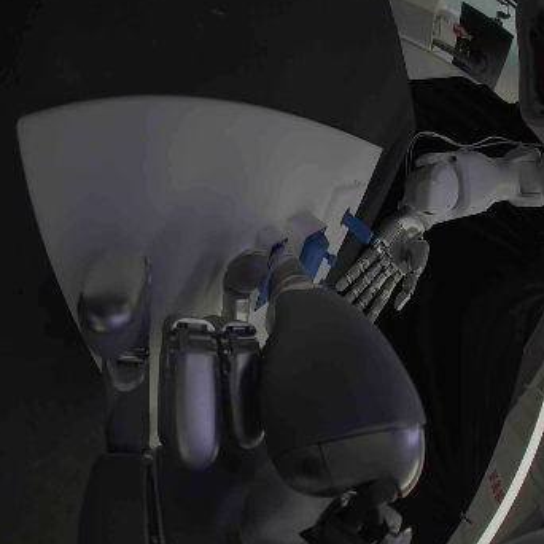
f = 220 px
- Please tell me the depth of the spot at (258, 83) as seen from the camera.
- Around 7.8 cm.
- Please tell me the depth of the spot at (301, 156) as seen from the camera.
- Around 13.2 cm.
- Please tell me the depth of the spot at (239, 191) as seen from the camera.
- Around 10.4 cm.
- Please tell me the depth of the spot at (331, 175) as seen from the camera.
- Around 18.4 cm.
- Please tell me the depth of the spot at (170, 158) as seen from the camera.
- Around 6.7 cm.
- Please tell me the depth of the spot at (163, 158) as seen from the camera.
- Around 6.5 cm.
